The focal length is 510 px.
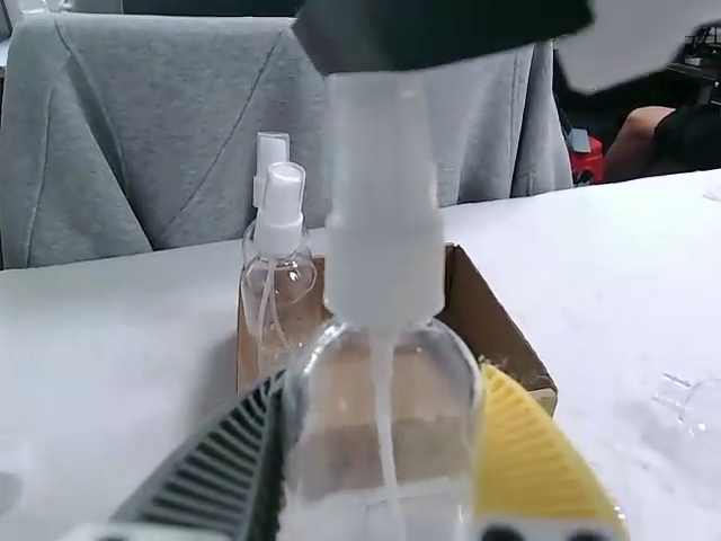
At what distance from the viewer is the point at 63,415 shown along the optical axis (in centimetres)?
33.0

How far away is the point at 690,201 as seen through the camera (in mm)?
612

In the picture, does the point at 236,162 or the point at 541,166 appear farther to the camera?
the point at 541,166

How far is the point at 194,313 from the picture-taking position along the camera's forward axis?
0.425 metres

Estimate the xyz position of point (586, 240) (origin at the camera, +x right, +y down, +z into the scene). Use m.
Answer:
(0.233, -0.031, 0.530)

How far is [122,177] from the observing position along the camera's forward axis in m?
0.439

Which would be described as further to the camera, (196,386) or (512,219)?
(512,219)

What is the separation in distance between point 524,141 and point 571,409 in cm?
34.5

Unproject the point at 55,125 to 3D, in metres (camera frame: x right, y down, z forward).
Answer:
(-0.241, -0.114, 0.401)

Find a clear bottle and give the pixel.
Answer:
(377, 451)

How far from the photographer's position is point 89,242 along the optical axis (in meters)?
0.455

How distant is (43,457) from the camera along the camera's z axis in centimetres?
30.1

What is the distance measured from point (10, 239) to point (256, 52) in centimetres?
27.3

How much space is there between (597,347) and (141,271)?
0.397 m

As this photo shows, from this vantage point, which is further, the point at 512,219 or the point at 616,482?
the point at 512,219

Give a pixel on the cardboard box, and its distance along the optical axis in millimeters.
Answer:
(501,344), 318 millimeters

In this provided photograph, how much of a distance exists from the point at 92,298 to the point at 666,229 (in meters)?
0.576

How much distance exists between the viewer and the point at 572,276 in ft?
1.535

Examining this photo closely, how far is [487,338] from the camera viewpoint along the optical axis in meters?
0.338
